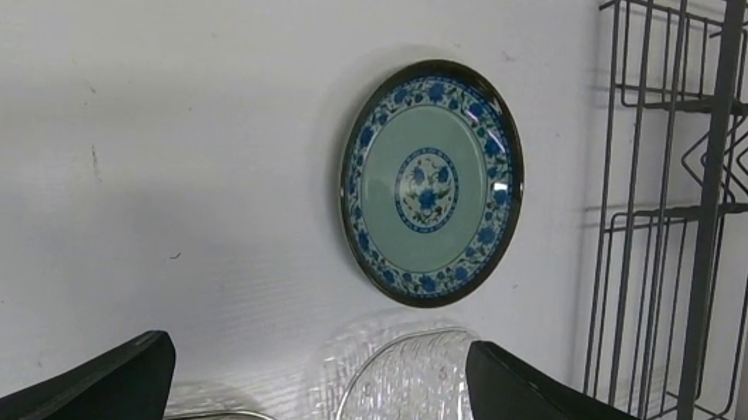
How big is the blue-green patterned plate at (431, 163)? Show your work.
Actual size ≈ 15.0 cm
Opposite edges: (431, 61), (431, 306)
Size in the image = 306 − 61 = 245 px
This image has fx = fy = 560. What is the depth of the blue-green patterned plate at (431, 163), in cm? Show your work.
Depth = focal length × actual size ÷ size in the image = 560 × 15.0 ÷ 245 = 34.3 cm
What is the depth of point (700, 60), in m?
0.511
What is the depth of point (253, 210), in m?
0.297
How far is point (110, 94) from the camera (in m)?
0.250
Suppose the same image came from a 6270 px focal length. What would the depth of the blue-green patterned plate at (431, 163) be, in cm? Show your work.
Depth = focal length × actual size ÷ size in the image = 6270 × 15.0 ÷ 245 = 383.9 cm
